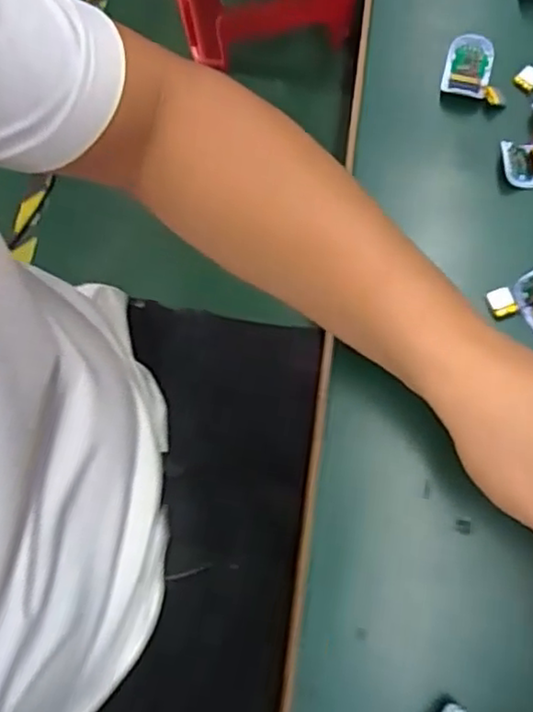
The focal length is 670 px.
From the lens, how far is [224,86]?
13.88 inches

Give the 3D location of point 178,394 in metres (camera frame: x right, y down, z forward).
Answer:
(-0.062, 0.023, 0.518)

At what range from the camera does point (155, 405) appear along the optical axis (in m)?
0.488

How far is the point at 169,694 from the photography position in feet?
1.581

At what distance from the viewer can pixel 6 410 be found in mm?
312

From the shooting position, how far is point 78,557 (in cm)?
40.0

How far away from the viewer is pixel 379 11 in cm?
54.7

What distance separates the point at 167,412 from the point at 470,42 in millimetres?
329

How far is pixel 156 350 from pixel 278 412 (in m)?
0.108

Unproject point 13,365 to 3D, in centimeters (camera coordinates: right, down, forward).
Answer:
(-10.7, 0.1, 30.9)

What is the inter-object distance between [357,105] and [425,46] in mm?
117

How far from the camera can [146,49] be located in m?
0.343

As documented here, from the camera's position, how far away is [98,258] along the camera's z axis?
57.5 centimetres

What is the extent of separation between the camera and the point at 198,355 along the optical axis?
55.0 cm

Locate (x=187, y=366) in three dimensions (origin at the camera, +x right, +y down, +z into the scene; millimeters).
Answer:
(-59, 4, 539)
